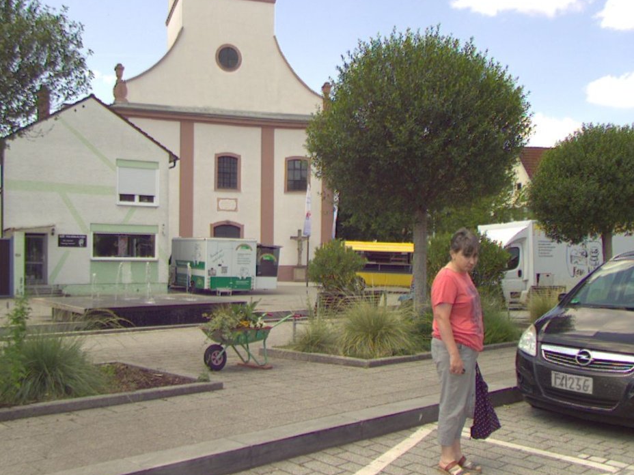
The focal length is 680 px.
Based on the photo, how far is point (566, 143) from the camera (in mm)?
15758

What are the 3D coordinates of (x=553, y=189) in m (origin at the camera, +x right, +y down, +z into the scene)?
(5.06, -0.99, 15.57)

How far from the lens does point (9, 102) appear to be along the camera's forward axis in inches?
222

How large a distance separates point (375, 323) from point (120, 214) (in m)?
21.1

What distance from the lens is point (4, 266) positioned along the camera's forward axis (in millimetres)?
24281

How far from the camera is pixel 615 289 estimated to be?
8.23 metres

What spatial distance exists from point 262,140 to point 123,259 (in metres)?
22.2

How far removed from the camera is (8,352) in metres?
5.67

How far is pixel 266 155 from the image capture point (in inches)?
1923

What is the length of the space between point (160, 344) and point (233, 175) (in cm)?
3824

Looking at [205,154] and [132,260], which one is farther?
[205,154]

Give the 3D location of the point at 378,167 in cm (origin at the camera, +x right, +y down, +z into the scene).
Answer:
(86, -97, 999)

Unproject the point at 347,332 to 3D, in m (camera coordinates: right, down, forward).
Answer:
(0.40, 1.27, 9.47)

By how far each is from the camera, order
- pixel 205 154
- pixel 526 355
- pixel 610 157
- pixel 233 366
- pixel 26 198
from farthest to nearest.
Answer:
1. pixel 205 154
2. pixel 26 198
3. pixel 610 157
4. pixel 233 366
5. pixel 526 355

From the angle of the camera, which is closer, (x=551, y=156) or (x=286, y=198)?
(x=551, y=156)

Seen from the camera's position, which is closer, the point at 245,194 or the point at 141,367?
the point at 141,367

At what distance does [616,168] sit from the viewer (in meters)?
14.8

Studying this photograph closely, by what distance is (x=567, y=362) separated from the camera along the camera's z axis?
6142mm

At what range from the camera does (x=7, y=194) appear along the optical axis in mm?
25831

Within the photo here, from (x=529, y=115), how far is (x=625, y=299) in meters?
3.68

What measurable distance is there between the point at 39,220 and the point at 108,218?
114 inches

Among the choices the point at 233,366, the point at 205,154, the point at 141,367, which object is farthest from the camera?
the point at 205,154

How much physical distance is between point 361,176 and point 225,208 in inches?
1496
